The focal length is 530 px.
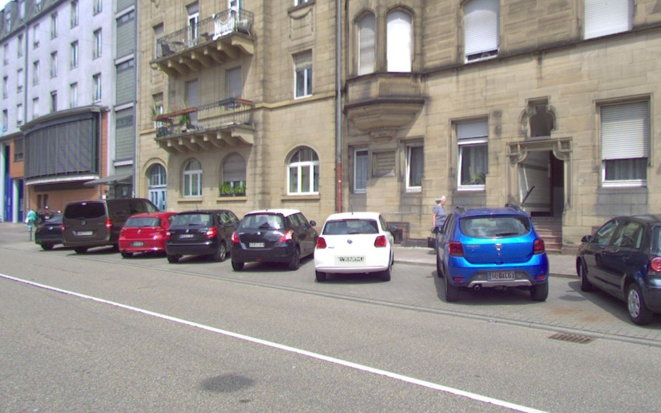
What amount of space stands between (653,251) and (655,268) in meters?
0.23

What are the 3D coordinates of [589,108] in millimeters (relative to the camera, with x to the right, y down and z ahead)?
(6595, -2423, 13121)

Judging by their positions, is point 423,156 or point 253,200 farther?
point 253,200

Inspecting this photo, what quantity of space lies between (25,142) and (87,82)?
34.3 ft

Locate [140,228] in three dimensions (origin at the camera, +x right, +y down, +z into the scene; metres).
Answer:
(-6.06, 0.67, 17.19)

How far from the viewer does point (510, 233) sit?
27.7 feet

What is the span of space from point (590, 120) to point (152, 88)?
896 inches

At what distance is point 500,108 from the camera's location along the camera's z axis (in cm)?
1476

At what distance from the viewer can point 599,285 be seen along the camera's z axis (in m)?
8.89

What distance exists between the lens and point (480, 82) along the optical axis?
15.2m

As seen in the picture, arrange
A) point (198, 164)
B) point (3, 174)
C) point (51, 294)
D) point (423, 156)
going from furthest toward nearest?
point (3, 174) > point (198, 164) > point (423, 156) > point (51, 294)

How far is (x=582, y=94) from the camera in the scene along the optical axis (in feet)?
43.4

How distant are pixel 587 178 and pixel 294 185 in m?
11.5

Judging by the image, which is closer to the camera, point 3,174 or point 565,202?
point 565,202

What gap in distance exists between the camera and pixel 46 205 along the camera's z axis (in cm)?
3990

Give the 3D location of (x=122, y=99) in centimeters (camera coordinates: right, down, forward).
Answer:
(-1232, -621, 3196)

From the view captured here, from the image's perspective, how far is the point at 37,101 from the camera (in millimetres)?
41208

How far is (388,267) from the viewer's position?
11006 millimetres

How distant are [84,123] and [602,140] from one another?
30426 mm

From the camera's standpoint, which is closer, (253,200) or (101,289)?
(101,289)

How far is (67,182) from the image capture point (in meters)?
34.5

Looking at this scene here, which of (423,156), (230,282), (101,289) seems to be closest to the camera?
(101,289)

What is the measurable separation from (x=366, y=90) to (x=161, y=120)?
12122mm
